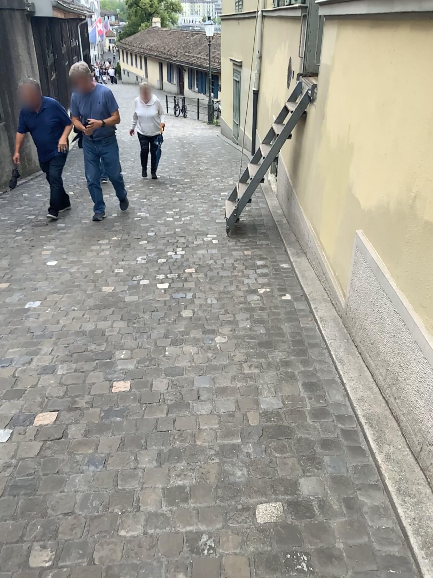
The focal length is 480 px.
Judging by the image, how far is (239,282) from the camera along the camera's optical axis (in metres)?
3.77

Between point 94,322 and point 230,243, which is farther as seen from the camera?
point 230,243

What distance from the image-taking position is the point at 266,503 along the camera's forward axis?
5.65 ft

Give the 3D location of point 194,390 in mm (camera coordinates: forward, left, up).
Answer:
(2404, 109, -541)

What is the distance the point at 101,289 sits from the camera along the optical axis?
12.2 feet

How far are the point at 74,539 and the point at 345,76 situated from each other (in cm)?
297

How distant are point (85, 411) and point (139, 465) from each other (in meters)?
0.48

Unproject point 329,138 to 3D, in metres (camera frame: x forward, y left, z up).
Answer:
(3.49, -0.83, 1.05)

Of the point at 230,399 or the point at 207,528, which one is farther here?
the point at 230,399

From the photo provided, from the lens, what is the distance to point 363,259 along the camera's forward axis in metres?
2.52

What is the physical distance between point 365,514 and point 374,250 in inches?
46.9

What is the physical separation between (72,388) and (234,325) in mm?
1092

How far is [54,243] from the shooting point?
16.1 ft

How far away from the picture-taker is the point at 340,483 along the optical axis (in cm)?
181

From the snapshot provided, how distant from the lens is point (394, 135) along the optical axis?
214cm

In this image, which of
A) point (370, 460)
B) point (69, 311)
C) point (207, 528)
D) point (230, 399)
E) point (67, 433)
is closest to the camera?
point (207, 528)

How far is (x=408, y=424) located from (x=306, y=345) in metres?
0.97

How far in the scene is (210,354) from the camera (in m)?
2.73

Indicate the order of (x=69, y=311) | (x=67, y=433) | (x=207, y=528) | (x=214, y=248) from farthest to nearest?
1. (x=214, y=248)
2. (x=69, y=311)
3. (x=67, y=433)
4. (x=207, y=528)

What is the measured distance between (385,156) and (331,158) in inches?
45.9

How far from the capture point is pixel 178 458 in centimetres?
196

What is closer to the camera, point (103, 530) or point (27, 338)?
point (103, 530)

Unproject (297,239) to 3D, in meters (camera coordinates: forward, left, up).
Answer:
(4.55, -0.78, 0.41)
